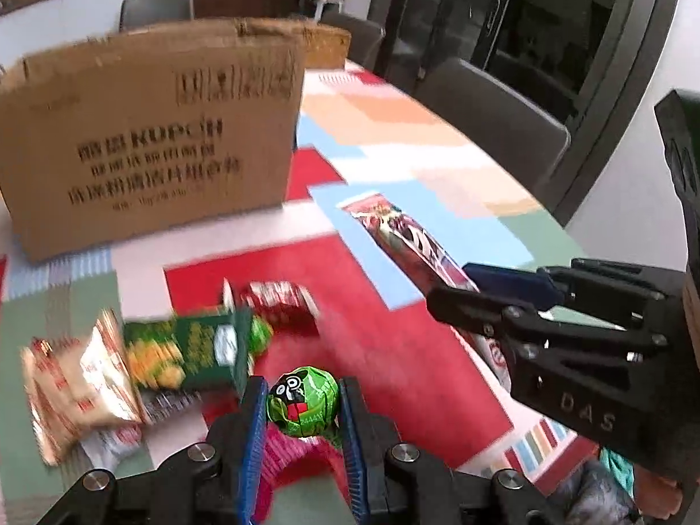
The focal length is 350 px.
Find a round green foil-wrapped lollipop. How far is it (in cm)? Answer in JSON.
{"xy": [304, 395], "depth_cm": 10.9}
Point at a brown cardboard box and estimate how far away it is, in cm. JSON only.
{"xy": [120, 136], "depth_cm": 19.1}
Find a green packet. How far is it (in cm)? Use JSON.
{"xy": [193, 352], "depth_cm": 18.6}
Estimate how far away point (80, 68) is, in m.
0.143
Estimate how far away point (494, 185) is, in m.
0.433
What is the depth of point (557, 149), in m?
0.465
